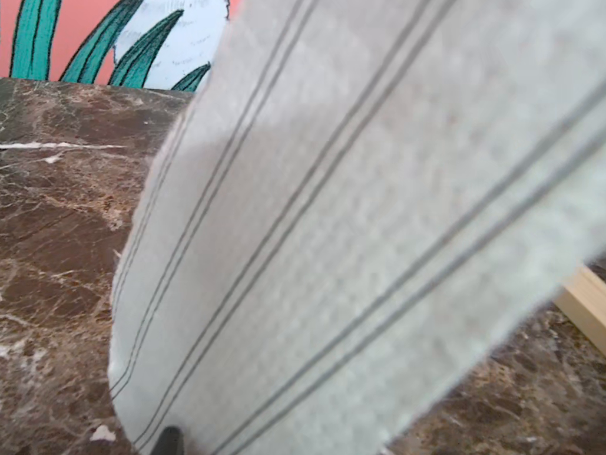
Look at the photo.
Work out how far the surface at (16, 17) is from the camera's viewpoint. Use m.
0.275 meters
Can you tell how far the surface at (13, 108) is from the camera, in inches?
9.8 inches
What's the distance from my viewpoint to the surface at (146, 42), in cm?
32.0 centimeters
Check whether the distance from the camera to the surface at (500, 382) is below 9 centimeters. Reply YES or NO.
NO
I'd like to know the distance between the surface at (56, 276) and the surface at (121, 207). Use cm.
5.5 centimeters
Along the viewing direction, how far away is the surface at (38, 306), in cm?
16.5 centimeters
